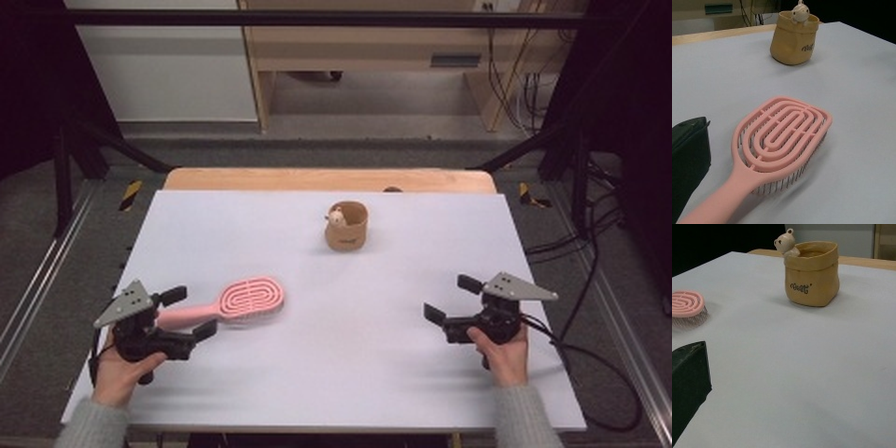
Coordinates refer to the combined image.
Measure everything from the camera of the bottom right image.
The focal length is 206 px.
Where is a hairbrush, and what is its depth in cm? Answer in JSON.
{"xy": [675, 305], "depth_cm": 33.6}
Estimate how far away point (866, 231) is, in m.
1.326
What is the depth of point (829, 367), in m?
0.214
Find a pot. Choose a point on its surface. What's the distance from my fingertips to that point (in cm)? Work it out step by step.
Where the fingertips would meet: at (805, 346), depth ≈ 11.2 cm
Pot: at (812, 272), depth ≈ 27.6 cm
Ahead = object depth − fingertip depth = 27.6 − 11.2 = 16.4 cm
Right of the fingertips ≈ 2.2 cm
Down from the fingertips ≈ -8.9 cm
Total distance = √(ahead² + right² + down²) = √(16.4² + 2.2² + (-8.9)²) = 18.8 cm
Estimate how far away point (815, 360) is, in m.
0.225
